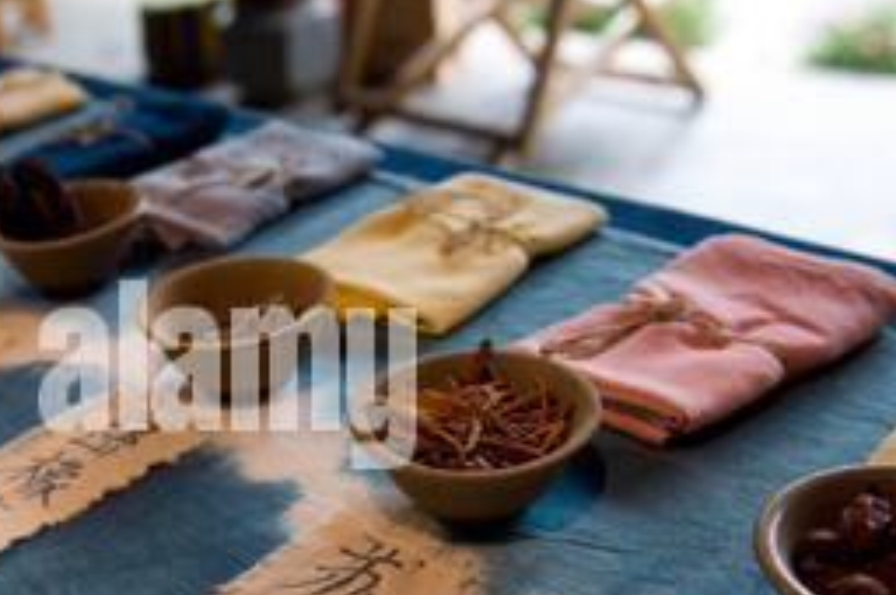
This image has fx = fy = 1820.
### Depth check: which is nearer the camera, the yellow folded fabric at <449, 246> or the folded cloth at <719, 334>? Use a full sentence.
In the comparison between the yellow folded fabric at <449, 246> and the folded cloth at <719, 334>, the closer to the camera is the folded cloth.

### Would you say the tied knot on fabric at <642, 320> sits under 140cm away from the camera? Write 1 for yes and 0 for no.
1

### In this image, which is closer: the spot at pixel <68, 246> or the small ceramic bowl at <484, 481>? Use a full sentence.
Depth-wise, of the spot at pixel <68, 246> and the small ceramic bowl at <484, 481>, the nearer is the small ceramic bowl at <484, 481>.

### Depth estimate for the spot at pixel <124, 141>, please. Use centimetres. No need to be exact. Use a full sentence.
The distance between the camera and the spot at pixel <124, 141> comes out to 108cm.

